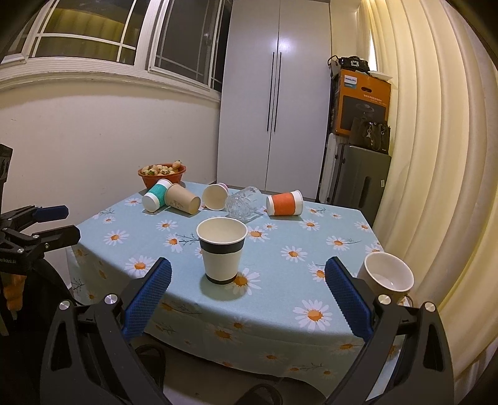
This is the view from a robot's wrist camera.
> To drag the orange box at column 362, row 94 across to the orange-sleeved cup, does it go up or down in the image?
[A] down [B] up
A
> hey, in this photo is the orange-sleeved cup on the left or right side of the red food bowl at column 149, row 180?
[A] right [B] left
A
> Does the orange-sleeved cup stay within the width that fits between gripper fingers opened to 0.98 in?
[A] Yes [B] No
B
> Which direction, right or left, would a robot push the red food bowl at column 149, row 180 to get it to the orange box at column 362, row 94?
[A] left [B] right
B
